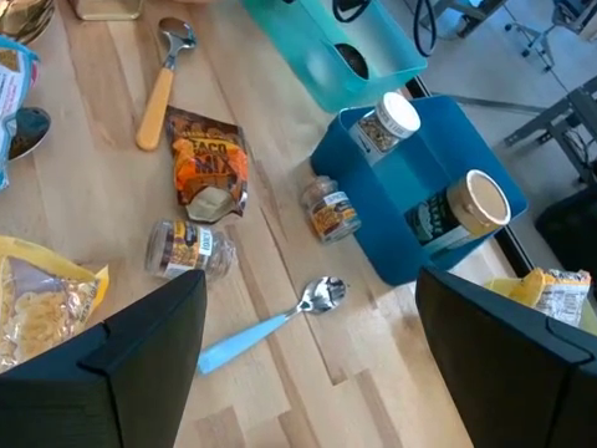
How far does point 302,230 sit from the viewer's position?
1.292 feet

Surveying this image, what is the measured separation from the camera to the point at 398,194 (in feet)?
1.66

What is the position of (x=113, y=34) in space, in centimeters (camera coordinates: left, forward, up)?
(17.9, 38.1, 18.4)

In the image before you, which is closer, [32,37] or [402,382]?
[32,37]

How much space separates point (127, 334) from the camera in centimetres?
6.9

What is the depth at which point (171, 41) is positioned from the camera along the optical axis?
405mm

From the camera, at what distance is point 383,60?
61.2 cm

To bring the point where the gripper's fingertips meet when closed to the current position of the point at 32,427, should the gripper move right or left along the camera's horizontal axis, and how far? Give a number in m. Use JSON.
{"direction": "left", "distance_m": 0.035}

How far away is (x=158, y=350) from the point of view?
0.07m

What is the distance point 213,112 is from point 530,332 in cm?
38.0

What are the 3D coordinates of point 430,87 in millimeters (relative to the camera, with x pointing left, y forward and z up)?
(-890, 2748, 919)

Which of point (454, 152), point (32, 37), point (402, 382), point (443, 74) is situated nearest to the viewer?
point (32, 37)

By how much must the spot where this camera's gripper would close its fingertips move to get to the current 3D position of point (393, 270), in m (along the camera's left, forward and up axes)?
(-0.087, 0.295, -0.028)

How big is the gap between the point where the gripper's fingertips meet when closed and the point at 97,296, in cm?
19.0

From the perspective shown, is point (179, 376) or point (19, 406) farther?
point (179, 376)

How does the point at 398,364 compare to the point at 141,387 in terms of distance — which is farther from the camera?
the point at 398,364

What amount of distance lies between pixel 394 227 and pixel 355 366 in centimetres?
13.1

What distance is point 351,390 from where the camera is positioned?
34.0 centimetres

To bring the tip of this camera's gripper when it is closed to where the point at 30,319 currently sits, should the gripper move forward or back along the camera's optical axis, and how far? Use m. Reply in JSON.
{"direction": "forward", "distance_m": 0.096}

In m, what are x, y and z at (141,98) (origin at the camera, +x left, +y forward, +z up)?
(0.144, 0.363, 0.114)

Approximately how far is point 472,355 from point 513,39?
5.04 metres

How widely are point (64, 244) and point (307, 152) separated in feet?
0.87

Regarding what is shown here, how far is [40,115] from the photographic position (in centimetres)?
28.3

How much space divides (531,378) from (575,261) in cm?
291.5

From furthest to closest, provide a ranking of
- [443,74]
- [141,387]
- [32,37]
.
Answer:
[443,74], [32,37], [141,387]

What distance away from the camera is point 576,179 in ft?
10.73

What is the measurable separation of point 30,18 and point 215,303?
10.55 inches
